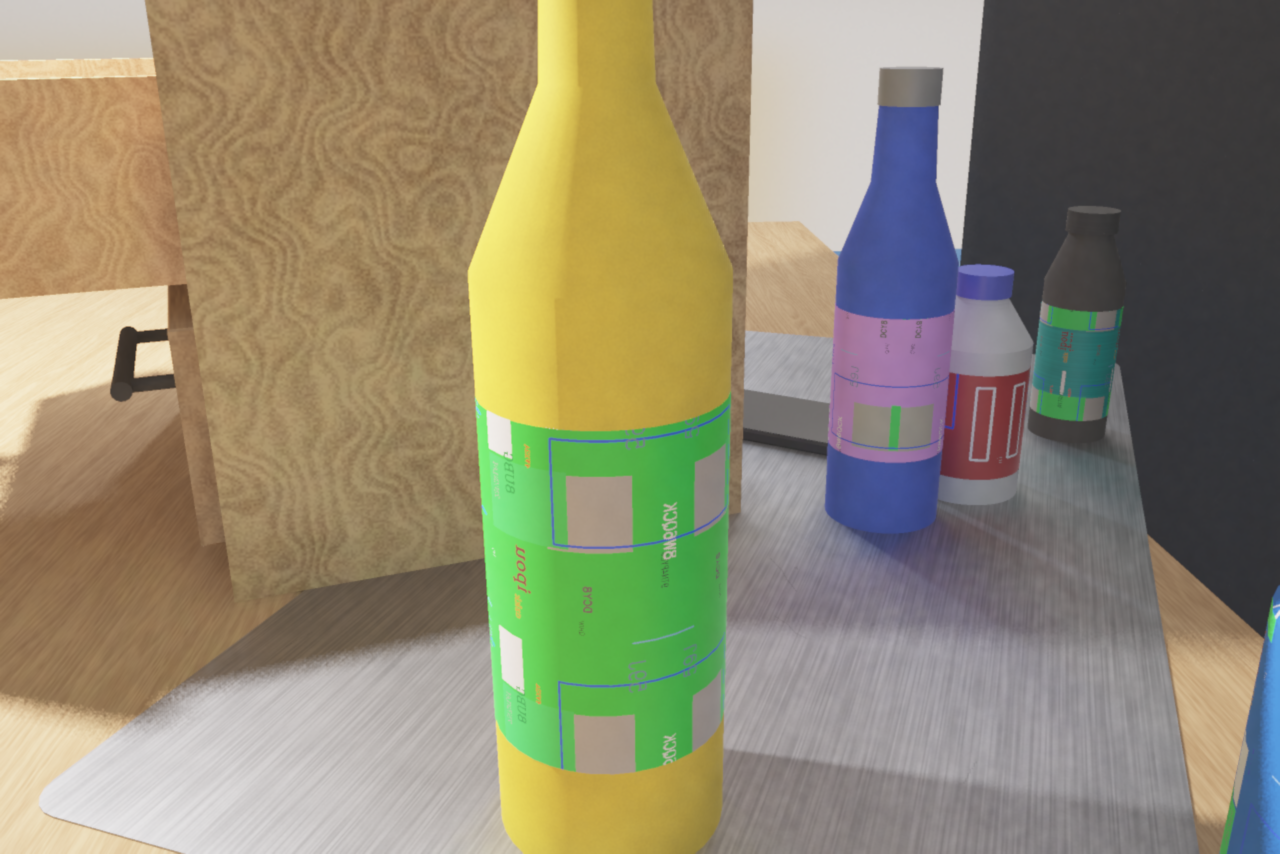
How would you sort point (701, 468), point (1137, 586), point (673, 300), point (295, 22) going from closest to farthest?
1. point (673, 300)
2. point (701, 468)
3. point (295, 22)
4. point (1137, 586)

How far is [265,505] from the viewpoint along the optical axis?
510mm

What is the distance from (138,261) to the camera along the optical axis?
484 millimetres

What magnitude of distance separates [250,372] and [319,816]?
0.201 meters

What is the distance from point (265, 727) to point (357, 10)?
0.290m

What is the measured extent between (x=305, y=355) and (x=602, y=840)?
0.259 metres

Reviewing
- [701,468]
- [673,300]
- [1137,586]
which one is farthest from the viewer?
[1137,586]

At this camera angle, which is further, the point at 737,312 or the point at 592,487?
the point at 737,312

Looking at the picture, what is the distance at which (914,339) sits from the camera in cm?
54.7

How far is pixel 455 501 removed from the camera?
544 mm

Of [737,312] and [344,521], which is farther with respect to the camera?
[737,312]

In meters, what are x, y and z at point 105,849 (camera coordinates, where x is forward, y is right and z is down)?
(0.365, -0.175, 0.139)

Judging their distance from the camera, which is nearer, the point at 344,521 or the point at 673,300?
the point at 673,300

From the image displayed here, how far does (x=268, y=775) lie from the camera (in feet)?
1.310

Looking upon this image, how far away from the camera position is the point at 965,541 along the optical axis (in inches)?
22.57

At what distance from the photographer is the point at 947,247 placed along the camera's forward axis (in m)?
0.544

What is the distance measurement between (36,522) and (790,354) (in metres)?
0.547

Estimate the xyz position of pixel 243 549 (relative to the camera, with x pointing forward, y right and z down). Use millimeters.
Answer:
(513, -182, 56)

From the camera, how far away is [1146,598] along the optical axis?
1.691ft

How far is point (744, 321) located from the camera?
57.3 cm

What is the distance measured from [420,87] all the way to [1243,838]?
0.402m

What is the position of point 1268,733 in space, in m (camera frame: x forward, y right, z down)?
(0.271, 0.153, 0.075)

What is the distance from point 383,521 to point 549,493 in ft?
0.816
